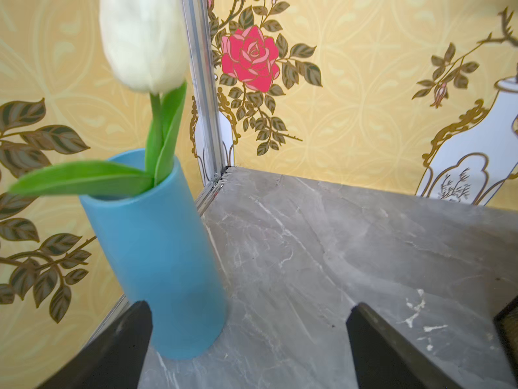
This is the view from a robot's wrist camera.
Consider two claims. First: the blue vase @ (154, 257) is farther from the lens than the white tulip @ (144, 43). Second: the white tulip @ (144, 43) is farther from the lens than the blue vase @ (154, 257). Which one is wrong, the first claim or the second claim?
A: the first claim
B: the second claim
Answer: B
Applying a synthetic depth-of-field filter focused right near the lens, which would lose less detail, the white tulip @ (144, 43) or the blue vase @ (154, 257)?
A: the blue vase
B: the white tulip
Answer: B
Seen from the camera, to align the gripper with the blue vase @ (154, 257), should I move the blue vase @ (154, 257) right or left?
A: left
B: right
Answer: B
